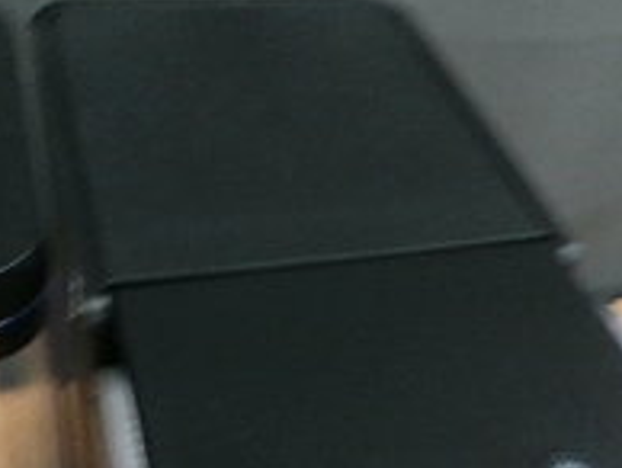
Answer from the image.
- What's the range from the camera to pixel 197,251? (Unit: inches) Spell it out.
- Nine inches
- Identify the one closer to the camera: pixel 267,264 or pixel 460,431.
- Pixel 460,431
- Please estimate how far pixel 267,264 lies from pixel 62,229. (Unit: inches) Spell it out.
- Two inches
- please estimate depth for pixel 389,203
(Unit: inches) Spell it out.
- Ten inches
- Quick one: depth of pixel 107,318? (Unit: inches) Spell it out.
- Eight inches
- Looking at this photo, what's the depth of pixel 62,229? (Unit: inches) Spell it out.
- Nine inches
